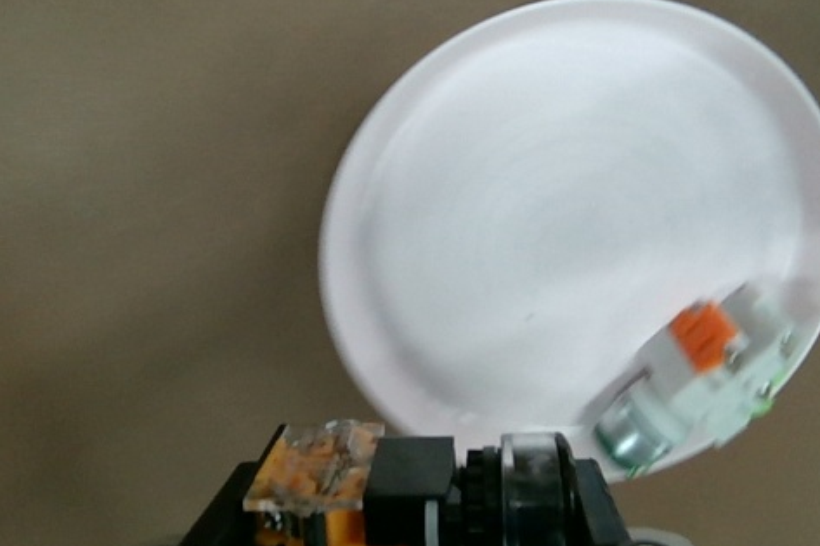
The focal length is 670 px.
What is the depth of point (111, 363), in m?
0.27
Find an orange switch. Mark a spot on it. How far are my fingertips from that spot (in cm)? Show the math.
Where the fingertips would meet: pixel (417, 486), depth ≈ 16.4 cm
Orange switch: pixel (706, 337), depth ≈ 24.4 cm
Forward = object depth - fingertip depth = 24.4 - 16.4 = 8.0 cm
Right of the fingertips ≈ 10.0 cm
Down from the fingertips ≈ -2.5 cm
Straight-line distance = sqrt(forward^2 + right^2 + down^2) = sqrt(8.0^2 + 10.0^2 + (-2.5)^2) = 13.0 cm
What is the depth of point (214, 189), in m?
0.24
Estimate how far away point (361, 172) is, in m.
0.23
